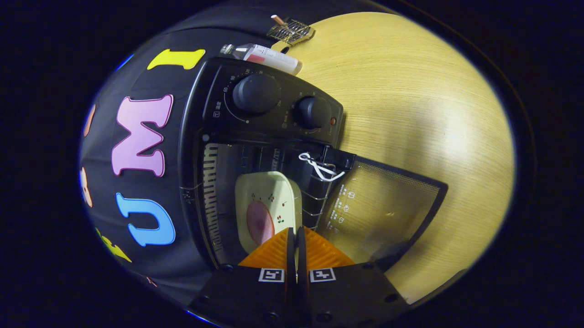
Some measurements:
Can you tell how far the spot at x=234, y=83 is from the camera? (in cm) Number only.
8
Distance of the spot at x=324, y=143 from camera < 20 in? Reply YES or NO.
YES
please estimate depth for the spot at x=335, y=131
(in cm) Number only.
18
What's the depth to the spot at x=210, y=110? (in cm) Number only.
8
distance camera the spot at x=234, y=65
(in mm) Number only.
77
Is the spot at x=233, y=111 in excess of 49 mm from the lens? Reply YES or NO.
YES
